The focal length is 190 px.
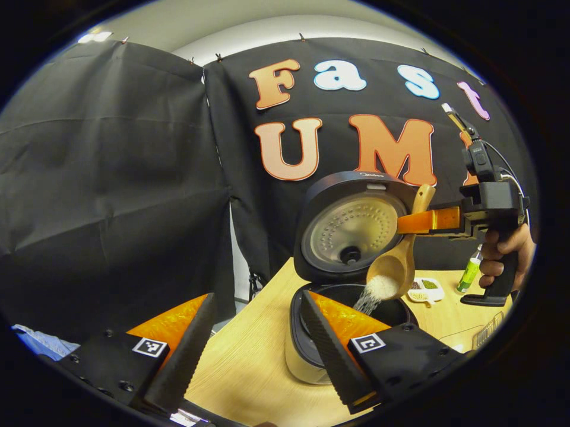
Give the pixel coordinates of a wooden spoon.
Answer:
(394, 269)

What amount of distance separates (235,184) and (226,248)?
423 mm

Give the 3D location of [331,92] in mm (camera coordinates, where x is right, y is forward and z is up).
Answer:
(229, 641, 579)

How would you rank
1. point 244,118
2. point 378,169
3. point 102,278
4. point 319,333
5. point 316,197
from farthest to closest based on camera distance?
point 244,118 → point 378,169 → point 102,278 → point 316,197 → point 319,333

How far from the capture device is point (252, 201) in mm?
1025

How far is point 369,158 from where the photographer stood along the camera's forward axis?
65.1cm

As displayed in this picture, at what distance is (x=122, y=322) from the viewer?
392 mm

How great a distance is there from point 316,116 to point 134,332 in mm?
875

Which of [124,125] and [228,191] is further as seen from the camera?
[228,191]

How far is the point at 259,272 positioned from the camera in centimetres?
114.9

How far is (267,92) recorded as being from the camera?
0.766m

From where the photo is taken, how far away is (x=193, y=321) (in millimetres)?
87

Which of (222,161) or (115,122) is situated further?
(222,161)

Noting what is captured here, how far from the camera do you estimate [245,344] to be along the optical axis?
336 millimetres

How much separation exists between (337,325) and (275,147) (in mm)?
858

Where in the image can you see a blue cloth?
(41, 341)

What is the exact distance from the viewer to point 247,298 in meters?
1.250

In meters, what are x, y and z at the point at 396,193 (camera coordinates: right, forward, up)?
(0.171, 0.251, 0.035)

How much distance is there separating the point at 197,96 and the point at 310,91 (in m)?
0.622

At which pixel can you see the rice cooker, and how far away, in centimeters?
[308, 356], 19.4 centimeters
